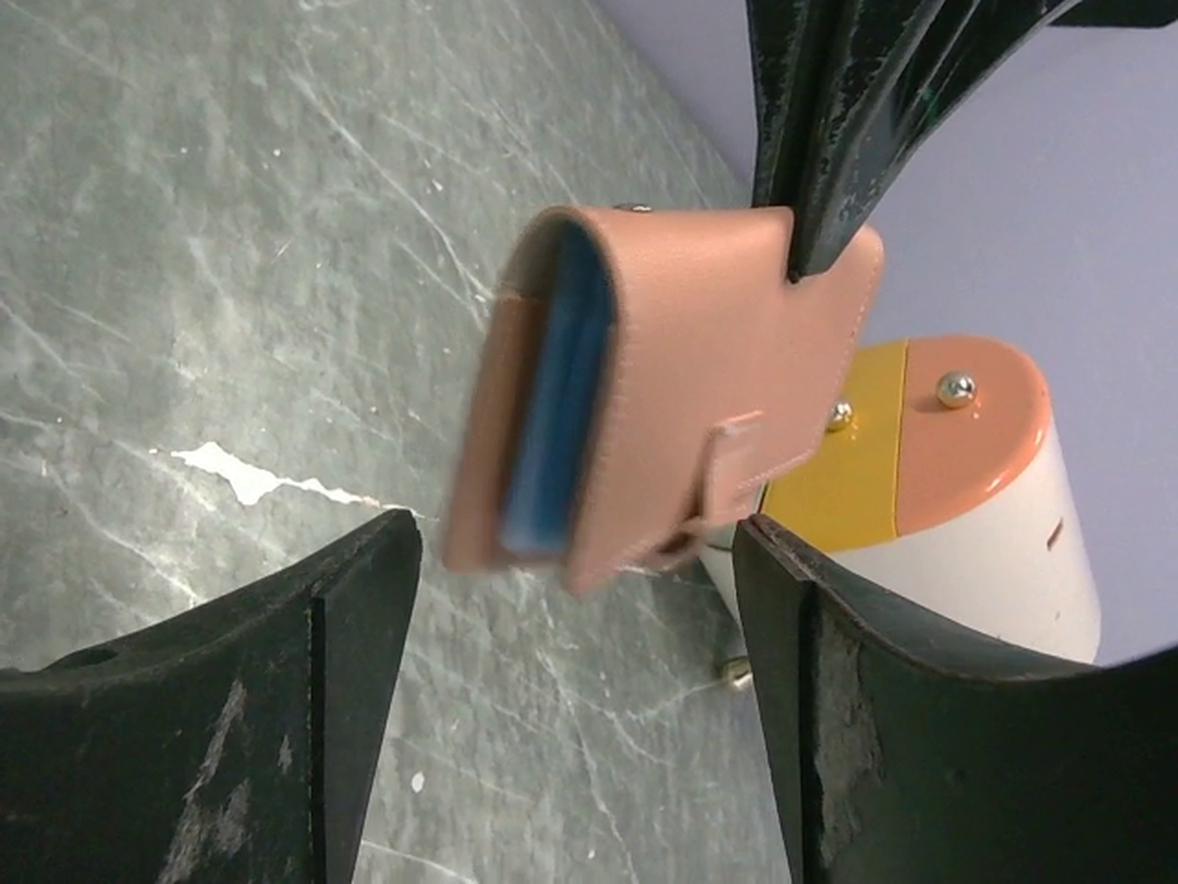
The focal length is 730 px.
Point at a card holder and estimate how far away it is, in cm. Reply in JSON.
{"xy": [659, 376], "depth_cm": 12.5}
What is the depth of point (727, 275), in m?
0.133
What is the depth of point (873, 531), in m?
0.383
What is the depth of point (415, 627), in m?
0.327
